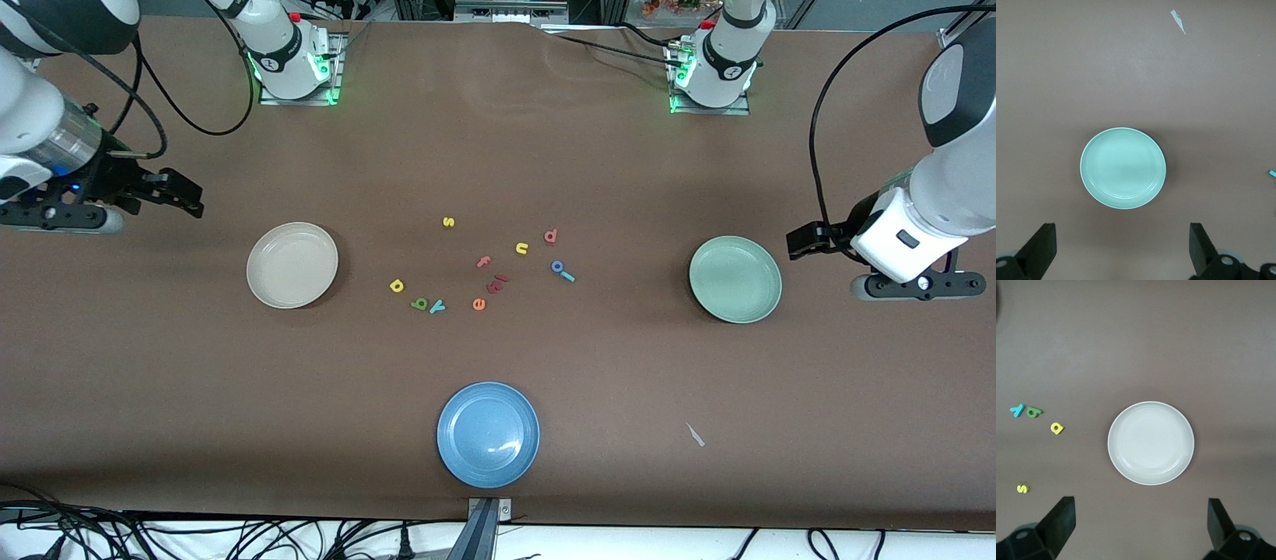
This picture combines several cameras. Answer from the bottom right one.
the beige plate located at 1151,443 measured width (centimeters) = 20.0
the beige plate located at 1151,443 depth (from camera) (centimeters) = 53.7
